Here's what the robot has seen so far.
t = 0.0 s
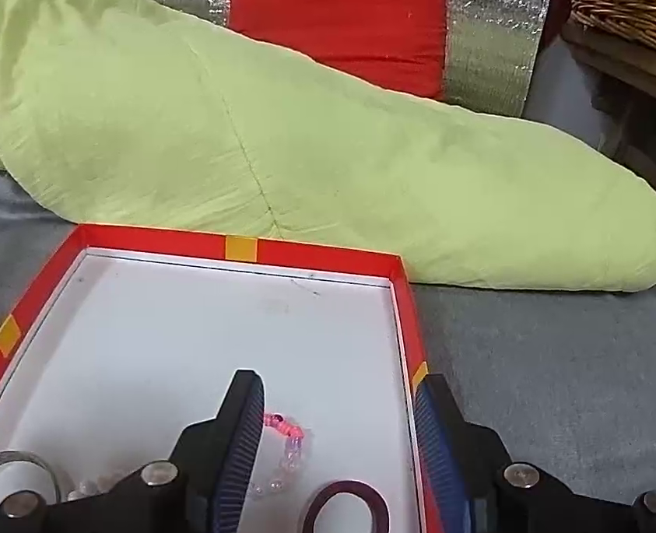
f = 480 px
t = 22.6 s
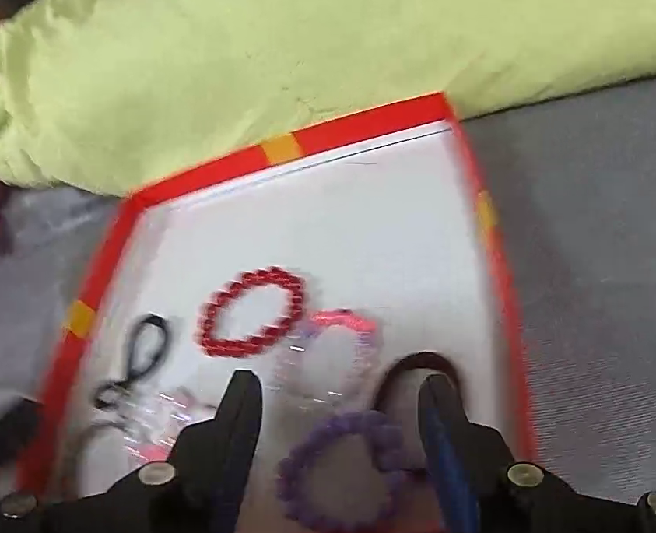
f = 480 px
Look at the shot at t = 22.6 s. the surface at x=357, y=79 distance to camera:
336 millimeters
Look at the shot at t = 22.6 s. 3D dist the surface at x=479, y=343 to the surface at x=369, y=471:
72 millimeters
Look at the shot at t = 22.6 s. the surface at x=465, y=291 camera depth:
222 millimeters
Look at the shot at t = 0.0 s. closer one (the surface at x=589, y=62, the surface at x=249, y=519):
the surface at x=249, y=519
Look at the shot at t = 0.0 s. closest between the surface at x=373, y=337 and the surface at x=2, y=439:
the surface at x=2, y=439
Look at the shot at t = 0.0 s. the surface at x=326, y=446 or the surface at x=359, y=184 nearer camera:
the surface at x=326, y=446
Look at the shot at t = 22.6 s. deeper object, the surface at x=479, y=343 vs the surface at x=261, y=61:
the surface at x=261, y=61
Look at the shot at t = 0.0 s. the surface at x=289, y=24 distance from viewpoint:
794 millimeters
